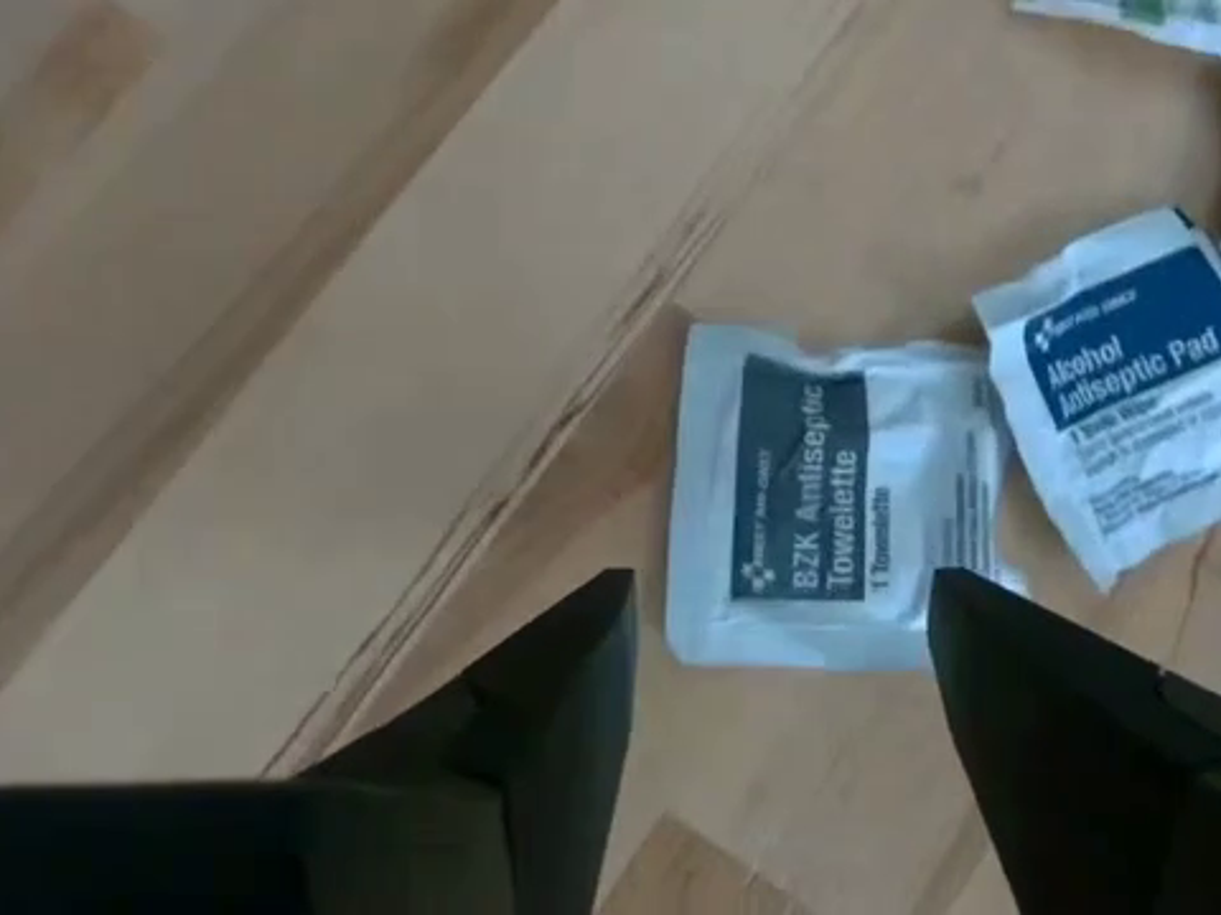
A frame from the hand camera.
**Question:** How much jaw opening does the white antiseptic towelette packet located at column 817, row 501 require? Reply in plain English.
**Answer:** Measured across, the white antiseptic towelette packet located at column 817, row 501 comes to 1.9 in.

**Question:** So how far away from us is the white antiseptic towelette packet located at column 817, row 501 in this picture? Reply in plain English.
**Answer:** The camera sees the white antiseptic towelette packet located at column 817, row 501 at a depth of 4.9 in.

